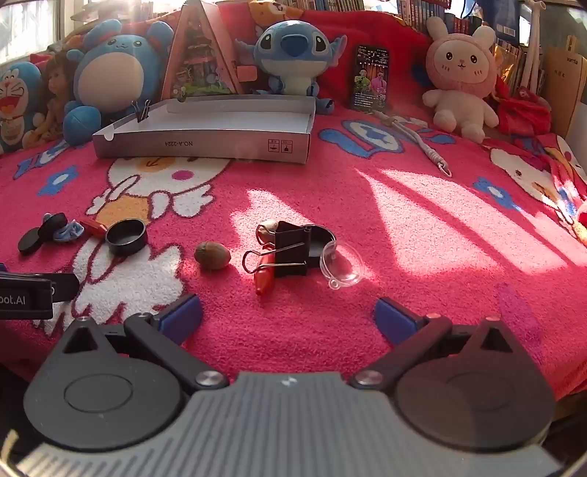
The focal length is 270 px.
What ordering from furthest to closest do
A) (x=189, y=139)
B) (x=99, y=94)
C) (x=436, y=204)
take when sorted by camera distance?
1. (x=99, y=94)
2. (x=189, y=139)
3. (x=436, y=204)

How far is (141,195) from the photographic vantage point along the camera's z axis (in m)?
0.232

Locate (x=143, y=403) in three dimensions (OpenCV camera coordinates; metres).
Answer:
(-0.030, 0.035, 0.043)

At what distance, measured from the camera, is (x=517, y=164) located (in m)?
0.350

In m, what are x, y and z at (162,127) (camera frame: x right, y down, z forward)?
(-0.211, -0.177, 0.393)

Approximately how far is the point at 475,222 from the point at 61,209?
0.422 meters

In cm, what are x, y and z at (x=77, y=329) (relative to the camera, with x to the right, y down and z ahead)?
(-7.0, 3.1, 6.5)

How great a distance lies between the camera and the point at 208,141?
284mm

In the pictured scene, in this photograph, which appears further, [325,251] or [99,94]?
[99,94]

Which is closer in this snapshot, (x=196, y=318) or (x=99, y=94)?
(x=196, y=318)

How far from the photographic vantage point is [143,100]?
442 mm

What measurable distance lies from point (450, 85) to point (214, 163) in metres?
0.495

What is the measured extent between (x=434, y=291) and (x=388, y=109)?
0.486 meters

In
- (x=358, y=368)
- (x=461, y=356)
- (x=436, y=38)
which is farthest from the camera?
(x=436, y=38)

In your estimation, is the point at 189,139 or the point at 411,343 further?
the point at 189,139

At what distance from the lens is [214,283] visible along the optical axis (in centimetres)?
15.9

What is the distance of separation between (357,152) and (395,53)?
1.194 feet

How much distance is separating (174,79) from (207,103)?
0.316 feet

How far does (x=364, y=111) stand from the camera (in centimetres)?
51.7

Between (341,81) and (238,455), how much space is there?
61.3 cm

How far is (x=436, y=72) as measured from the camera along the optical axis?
1.444 ft

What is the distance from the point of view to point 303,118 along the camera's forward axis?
426 mm

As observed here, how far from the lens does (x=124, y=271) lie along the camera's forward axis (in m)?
0.158
